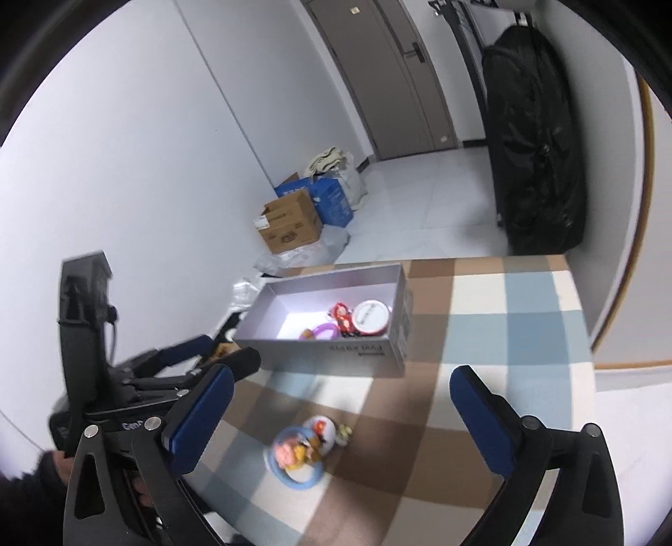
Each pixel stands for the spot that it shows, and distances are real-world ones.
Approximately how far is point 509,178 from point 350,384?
41.7 cm

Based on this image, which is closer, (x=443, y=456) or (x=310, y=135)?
(x=443, y=456)

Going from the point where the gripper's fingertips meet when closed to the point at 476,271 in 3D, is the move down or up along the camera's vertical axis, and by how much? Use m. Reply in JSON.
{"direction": "up", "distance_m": 0.062}

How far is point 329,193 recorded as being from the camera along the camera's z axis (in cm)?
134.0

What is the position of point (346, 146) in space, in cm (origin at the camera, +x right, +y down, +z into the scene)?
(3.0, -129.5, 206.0)

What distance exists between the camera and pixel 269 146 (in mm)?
1302

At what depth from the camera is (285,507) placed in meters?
0.163

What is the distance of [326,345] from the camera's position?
8.67 inches

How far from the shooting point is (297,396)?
0.257m

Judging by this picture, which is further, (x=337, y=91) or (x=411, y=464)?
(x=337, y=91)

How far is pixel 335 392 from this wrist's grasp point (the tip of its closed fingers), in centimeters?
13.3

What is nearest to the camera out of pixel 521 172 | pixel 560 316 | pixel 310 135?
pixel 560 316

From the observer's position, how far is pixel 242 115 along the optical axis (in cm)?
110.7

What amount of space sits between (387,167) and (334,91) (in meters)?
0.912

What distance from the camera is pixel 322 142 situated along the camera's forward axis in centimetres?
175.1

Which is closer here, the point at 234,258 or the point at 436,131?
the point at 234,258

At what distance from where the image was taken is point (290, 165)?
1466mm

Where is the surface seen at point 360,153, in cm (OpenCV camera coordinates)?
(16.4, -134.0, 226.6)

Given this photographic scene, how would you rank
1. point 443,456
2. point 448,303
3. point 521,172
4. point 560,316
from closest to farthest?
point 443,456, point 560,316, point 448,303, point 521,172

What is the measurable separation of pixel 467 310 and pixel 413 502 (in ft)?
0.644

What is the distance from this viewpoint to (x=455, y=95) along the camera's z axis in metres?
1.603

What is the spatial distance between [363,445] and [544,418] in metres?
0.154

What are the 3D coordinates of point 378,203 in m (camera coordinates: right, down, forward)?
(0.225, -0.568, 1.593)

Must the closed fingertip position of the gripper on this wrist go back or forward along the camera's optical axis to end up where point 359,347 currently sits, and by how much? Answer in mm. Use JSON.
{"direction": "forward", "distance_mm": 80}

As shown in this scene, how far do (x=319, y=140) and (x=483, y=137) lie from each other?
1.464 meters

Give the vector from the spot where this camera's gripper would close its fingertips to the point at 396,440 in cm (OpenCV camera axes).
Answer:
(4.2, 8.6, 5.6)

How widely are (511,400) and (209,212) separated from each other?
4.015 ft
